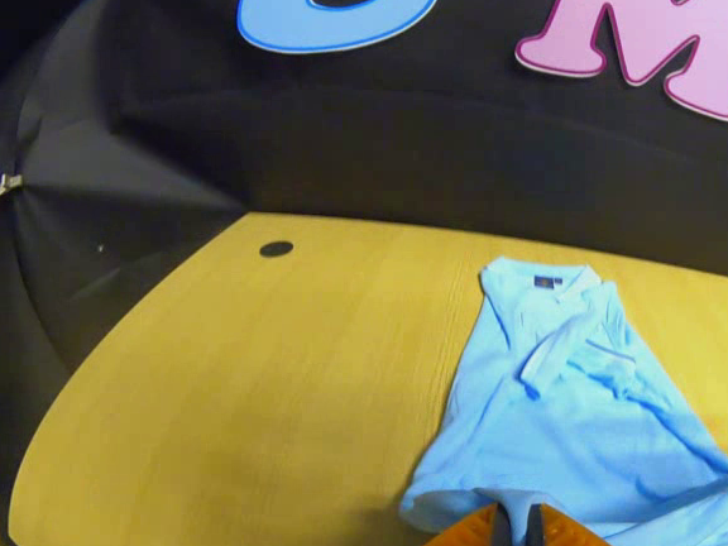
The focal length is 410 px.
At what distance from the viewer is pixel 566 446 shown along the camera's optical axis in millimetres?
265

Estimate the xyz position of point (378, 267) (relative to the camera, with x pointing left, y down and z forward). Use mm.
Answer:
(-20, -9, 557)

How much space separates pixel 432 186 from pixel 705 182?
1.388ft

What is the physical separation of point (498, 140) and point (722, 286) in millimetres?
474

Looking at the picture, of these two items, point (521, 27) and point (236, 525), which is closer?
point (236, 525)

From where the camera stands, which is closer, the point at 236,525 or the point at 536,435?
the point at 236,525

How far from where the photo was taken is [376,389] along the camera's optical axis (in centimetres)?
35.5

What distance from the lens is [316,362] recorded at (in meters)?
0.396

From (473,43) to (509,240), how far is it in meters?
0.362

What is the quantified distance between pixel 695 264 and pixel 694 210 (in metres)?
0.133

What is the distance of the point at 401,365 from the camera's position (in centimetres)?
38.2

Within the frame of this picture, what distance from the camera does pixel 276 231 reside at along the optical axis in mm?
683

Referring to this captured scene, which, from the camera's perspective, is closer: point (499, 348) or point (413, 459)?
point (413, 459)

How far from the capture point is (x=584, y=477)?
236 millimetres

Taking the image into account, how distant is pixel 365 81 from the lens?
504 millimetres

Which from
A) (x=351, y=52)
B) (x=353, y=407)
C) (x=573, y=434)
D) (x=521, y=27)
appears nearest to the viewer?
(x=573, y=434)

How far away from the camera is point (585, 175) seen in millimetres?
506

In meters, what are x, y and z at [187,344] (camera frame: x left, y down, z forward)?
(0.212, 0.080, 0.435)

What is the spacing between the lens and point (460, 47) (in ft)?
1.444

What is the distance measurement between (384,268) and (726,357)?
1.551 ft

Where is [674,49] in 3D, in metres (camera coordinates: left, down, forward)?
(-0.342, -0.360, 0.336)

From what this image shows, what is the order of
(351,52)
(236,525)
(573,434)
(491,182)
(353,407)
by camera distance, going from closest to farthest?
(236,525)
(573,434)
(353,407)
(351,52)
(491,182)

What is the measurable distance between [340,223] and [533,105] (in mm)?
377
